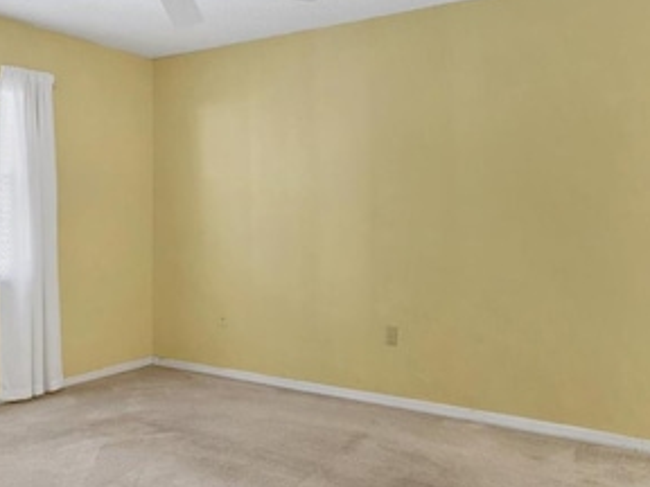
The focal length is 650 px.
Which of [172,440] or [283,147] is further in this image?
[283,147]

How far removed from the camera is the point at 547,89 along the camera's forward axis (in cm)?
380

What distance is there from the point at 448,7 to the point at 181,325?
3.15 m

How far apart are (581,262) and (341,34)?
7.03 feet

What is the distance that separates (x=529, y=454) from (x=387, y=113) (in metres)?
2.20

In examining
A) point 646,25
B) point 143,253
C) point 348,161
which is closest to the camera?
point 646,25

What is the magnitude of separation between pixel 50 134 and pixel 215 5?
4.88 feet

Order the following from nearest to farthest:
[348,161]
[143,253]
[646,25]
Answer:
[646,25] → [348,161] → [143,253]

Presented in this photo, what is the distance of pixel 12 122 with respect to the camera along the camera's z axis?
13.6 ft

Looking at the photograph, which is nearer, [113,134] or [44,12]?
[44,12]

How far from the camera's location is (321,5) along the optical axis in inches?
161

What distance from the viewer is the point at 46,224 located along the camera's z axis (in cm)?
435

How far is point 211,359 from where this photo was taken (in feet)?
16.9

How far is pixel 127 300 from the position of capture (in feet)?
17.1

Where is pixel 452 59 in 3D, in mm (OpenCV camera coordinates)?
(771, -1151, 4087)

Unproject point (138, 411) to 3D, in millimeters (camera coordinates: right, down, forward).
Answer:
(-1210, 1071, 4110)

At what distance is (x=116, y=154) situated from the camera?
16.6ft

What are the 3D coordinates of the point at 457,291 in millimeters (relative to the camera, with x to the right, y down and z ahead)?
(797, 292, 4143)

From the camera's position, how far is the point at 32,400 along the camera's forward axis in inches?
168

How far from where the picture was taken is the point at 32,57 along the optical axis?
4346 millimetres

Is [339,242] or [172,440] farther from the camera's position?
[339,242]

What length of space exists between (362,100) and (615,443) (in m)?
2.52

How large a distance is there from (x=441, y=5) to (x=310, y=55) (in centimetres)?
98
